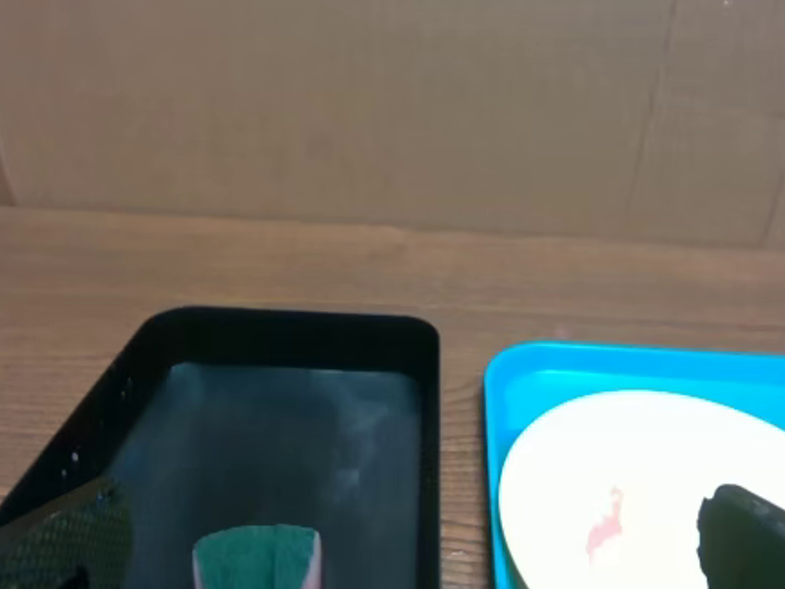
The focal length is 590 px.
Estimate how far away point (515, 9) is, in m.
0.515
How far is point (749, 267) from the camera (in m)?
0.558
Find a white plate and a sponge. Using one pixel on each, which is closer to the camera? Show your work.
White plate: pixel (619, 463), depth ≈ 32.5 cm
Sponge: pixel (260, 560), depth ≈ 23.9 cm
Compare the depths: 23.9 < 32.5
Closer: sponge
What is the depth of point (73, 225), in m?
0.597
